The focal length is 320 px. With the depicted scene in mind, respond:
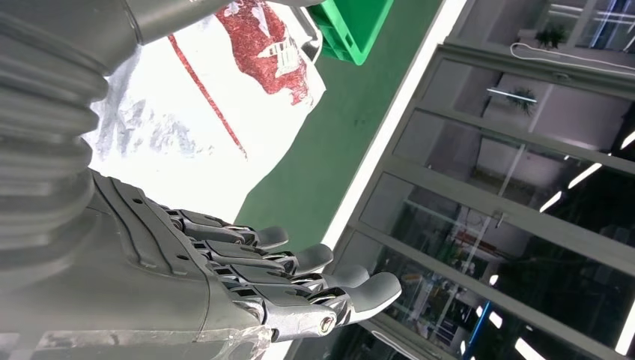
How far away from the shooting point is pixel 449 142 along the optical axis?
10.045 ft

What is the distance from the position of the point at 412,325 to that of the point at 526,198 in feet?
4.745

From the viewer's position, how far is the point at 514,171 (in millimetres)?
2807

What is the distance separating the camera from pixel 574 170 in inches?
104.26

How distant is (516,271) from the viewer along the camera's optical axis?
260.2 cm

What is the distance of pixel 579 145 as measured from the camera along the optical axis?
2668 millimetres

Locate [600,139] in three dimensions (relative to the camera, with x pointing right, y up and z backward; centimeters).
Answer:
(234.1, 37.0, -262.8)

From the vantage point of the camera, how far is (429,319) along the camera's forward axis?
2.702 m

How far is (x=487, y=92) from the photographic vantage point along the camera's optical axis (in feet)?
9.964

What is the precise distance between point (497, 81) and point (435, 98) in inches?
22.53

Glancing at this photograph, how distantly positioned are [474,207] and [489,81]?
1239 mm

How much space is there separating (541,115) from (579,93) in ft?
1.138

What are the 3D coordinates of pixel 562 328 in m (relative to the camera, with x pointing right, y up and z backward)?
(1.833, -1.072, -2.377)

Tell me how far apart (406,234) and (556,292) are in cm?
120.2

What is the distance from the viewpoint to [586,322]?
2349mm

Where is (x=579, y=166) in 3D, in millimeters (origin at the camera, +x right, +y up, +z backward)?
(2182, 149, -2644)

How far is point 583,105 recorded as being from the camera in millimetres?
2734

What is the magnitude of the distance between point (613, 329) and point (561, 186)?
1.086 meters
